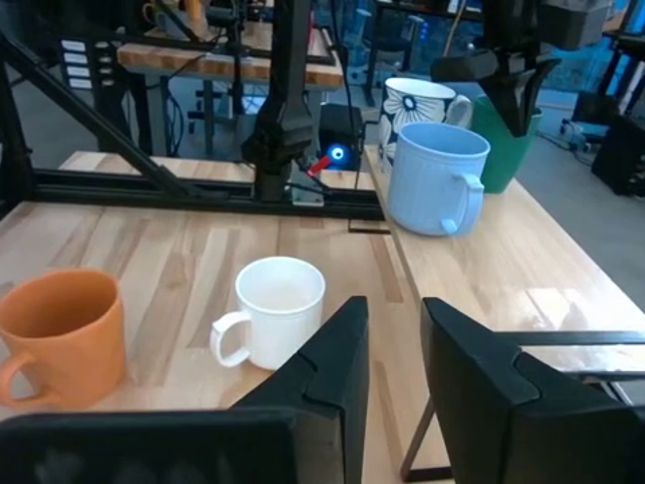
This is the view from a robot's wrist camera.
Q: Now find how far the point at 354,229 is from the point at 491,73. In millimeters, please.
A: ~369mm
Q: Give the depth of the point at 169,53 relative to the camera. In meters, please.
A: ~1.567m
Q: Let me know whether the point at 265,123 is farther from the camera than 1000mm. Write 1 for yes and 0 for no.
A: 0
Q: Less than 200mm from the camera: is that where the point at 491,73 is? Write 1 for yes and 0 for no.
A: 0
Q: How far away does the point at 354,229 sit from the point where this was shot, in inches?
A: ~27.5in
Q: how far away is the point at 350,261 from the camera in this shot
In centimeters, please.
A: ~62.4cm
